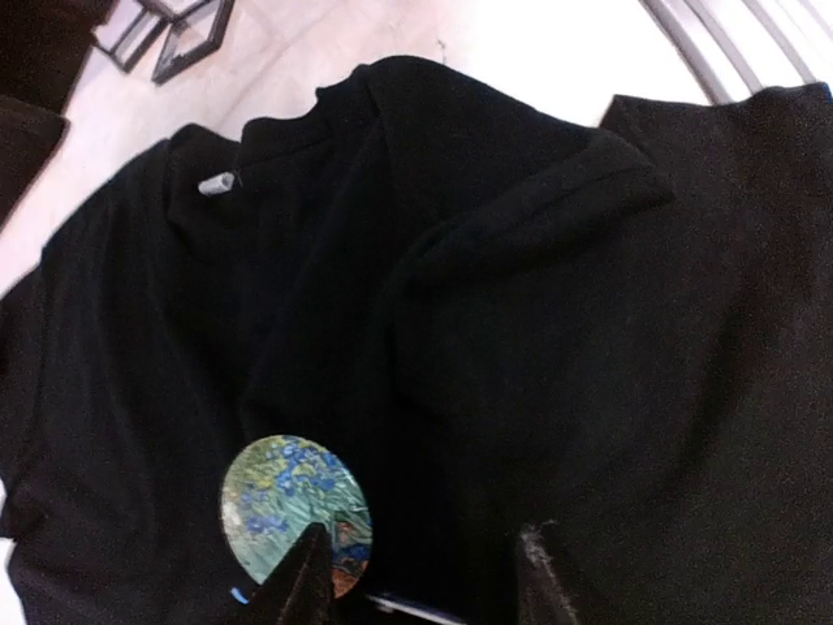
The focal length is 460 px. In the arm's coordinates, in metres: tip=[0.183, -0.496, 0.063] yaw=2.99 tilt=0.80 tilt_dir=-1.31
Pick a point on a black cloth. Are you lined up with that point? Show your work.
Black cloth: at (449, 285)
Going straight down, the gripper lands at: (480, 508)
Offset right in the picture: about -0.007 m
Offset up in the picture: about 0.074 m
Picture right, in the arm's axes = (cos(yaw), sin(yaw)) = (cos(2.99), sin(2.99)) = (-0.989, 0.151)
Picture up, in the arm's axes = (-sin(yaw), cos(yaw)) = (-0.151, -0.989)
Move = offset right * picture right + offset up * picture up = -0.007 * (-0.989, 0.151) + 0.074 * (-0.151, -0.989) = (-0.004, -0.074) m
Goal = tip + move = (0.183, -0.496) + (-0.004, -0.074) = (0.179, -0.570) m
Length of the move = sqrt((-0.004)^2 + (-0.074)^2) = 0.074 m
Lined up (within 0.02 m)? 0.074 >= 0.02, so no
